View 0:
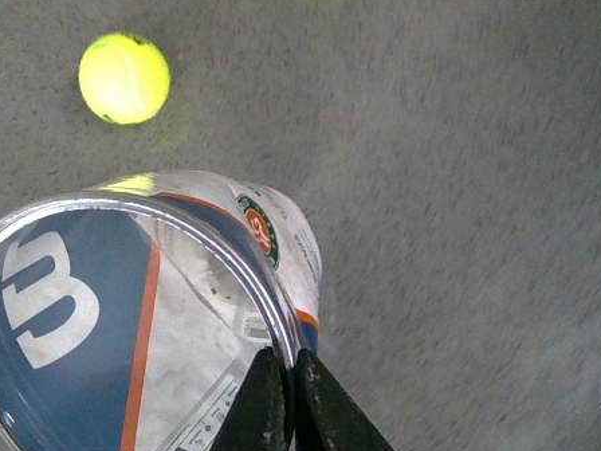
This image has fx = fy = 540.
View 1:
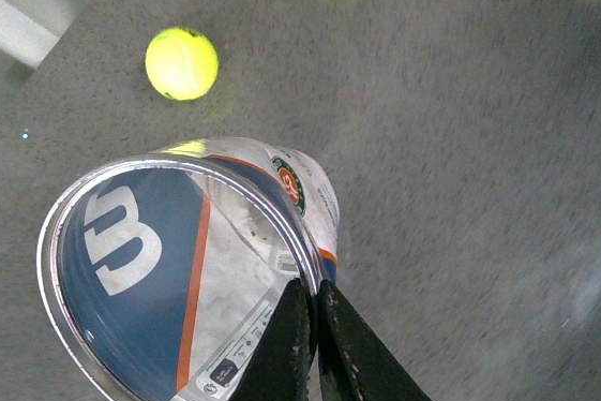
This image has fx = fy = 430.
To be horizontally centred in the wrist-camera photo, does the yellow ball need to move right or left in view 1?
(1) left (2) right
2
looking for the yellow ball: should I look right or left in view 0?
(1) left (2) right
1
